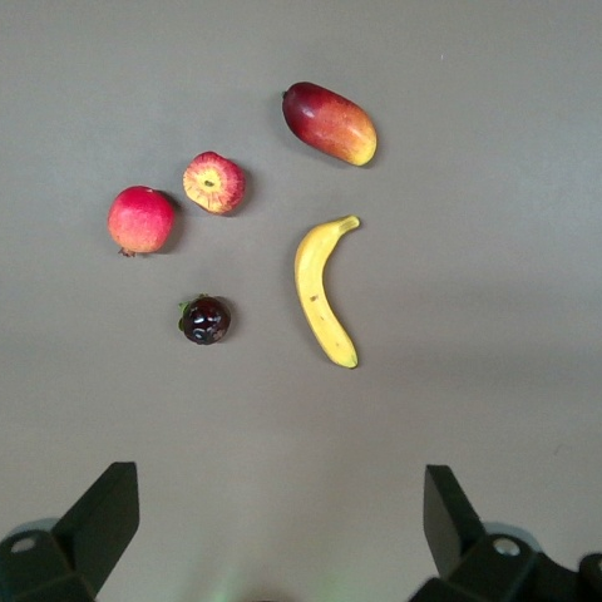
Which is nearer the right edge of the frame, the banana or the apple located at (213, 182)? The banana
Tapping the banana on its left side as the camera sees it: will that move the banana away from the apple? Yes
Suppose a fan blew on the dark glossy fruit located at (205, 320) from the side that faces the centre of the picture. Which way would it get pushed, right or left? Left
